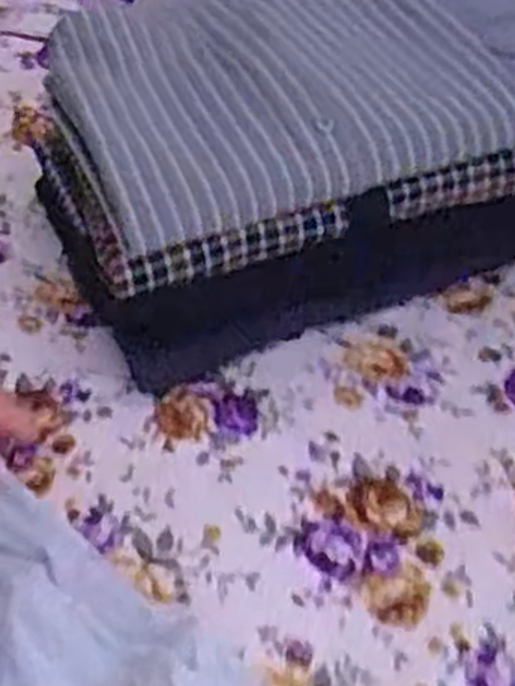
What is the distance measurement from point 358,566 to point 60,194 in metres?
0.277

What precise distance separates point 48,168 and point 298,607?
1.000 ft

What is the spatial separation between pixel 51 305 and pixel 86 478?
13.5 cm

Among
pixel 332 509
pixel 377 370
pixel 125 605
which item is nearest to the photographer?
pixel 125 605

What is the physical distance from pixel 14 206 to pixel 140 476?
24.1cm

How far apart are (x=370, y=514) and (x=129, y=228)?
19.4 centimetres

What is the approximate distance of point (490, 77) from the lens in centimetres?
58.8

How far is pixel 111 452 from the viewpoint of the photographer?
551 mm

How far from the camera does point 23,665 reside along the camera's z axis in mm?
469

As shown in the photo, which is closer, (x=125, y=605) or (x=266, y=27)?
(x=125, y=605)

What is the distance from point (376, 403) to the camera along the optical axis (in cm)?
56.3

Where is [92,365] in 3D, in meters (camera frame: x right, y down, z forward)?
(-0.098, 0.013, 0.595)

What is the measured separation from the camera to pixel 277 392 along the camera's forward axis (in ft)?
1.857

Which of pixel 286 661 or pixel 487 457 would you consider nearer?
pixel 286 661

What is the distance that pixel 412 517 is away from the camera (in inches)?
20.54

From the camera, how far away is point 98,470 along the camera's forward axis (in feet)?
1.791

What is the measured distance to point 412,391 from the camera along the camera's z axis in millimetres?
569

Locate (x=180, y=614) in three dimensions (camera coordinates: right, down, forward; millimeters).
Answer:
(-37, 128, 488)

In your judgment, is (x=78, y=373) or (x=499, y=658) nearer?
(x=499, y=658)

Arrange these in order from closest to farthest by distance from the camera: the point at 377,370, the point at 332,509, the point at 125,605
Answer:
the point at 125,605, the point at 332,509, the point at 377,370

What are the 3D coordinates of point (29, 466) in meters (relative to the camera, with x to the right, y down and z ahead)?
(-0.126, 0.067, 0.555)

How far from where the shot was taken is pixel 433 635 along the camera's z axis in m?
0.487

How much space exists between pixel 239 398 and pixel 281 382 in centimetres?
2.6
